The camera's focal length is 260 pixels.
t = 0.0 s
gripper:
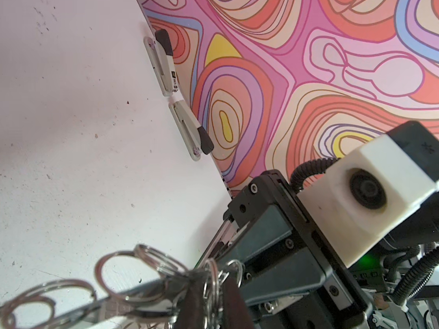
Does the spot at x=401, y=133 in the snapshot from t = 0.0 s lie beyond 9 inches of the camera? No
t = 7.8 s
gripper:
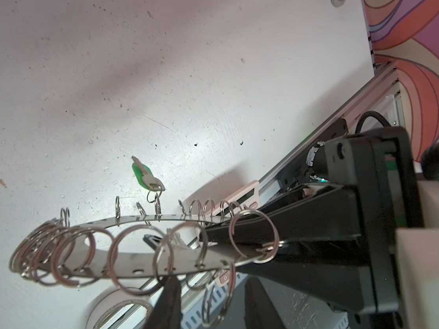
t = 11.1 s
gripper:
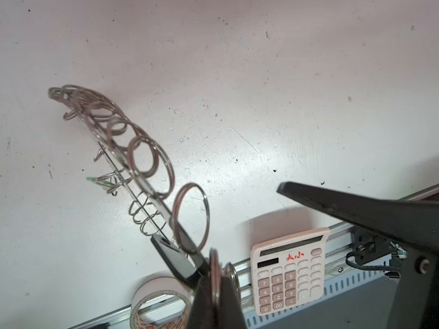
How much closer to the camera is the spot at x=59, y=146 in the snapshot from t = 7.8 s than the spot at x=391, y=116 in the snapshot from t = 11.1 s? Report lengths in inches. 4.0
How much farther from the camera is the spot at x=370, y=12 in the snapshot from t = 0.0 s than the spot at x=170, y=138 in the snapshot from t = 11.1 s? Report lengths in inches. 8.5
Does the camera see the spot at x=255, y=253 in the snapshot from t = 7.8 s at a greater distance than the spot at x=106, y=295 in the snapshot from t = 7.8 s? No
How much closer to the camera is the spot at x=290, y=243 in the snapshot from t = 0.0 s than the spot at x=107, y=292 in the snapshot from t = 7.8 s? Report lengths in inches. 7.8
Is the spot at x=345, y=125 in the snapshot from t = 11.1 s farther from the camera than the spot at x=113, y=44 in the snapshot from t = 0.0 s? No
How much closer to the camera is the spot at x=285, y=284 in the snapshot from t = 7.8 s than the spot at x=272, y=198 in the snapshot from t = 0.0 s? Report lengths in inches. 2.0
